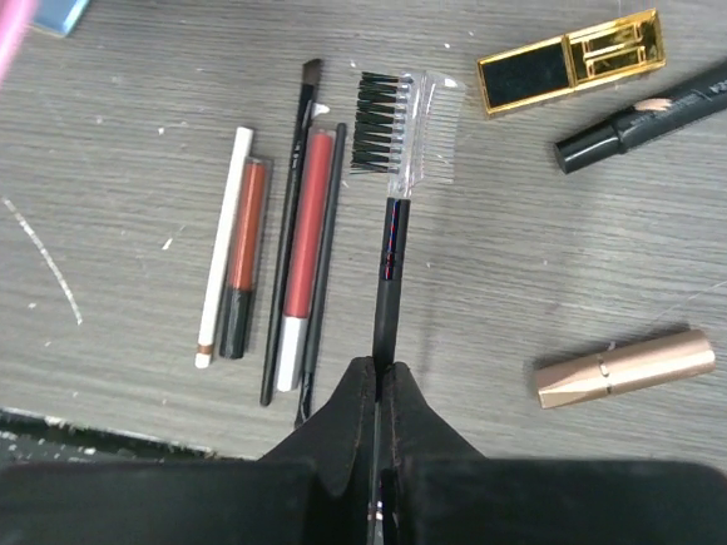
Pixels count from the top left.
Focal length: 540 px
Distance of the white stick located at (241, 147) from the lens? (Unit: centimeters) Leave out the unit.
26.8
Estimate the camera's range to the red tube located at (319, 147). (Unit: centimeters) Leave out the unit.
25.9
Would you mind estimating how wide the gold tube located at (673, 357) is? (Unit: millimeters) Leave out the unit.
20
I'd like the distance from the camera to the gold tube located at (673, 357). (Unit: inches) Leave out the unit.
10.1
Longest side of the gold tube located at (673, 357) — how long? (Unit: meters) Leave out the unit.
0.082
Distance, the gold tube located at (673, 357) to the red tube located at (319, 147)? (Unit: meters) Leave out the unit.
0.196
